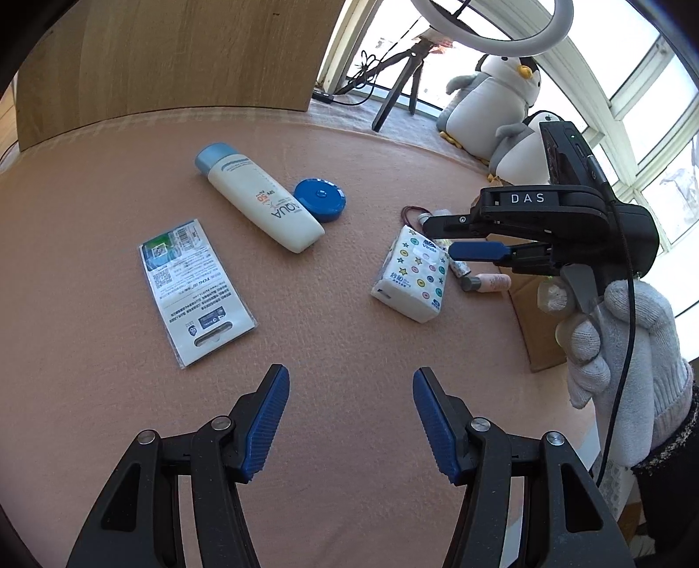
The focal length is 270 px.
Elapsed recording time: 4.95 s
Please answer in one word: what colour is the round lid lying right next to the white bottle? Blue
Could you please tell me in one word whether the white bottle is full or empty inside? Unknown
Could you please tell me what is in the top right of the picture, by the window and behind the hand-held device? They are plush toy penguins.
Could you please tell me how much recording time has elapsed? 4.95 seconds
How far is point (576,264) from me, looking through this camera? Point (576,264) sits about 5.2 inches away.
